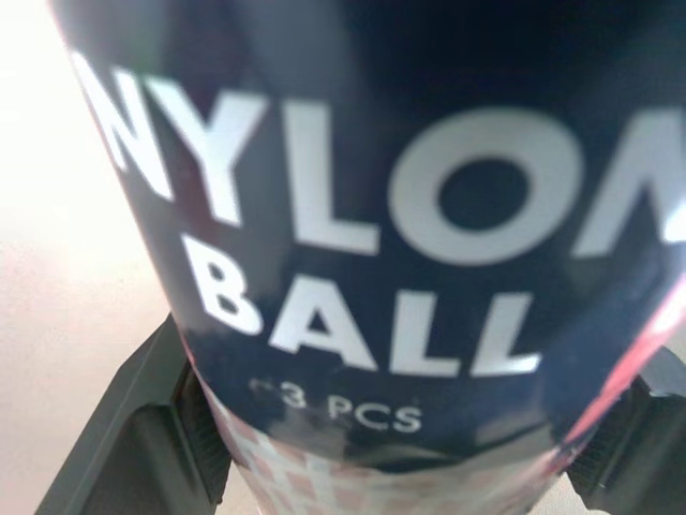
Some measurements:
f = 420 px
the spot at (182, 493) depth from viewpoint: 2.5 inches
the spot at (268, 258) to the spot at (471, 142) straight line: 0.9 inches
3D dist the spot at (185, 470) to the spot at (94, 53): 2.2 inches
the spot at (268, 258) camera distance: 1.8 inches
